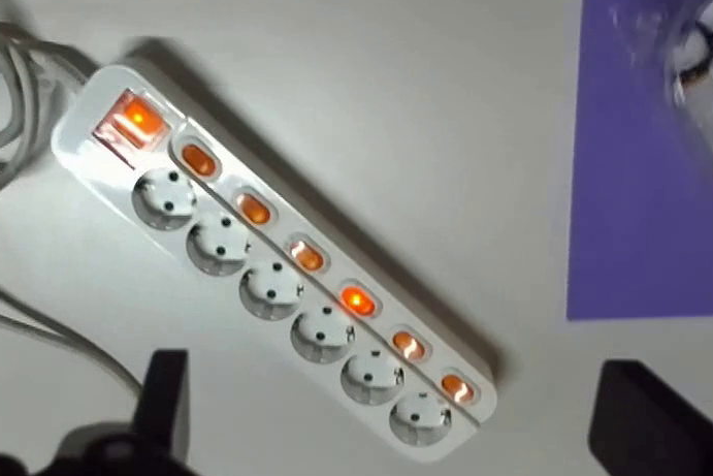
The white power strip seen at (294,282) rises 4.0 cm from the tabletop.
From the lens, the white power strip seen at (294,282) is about 46.4 cm away.
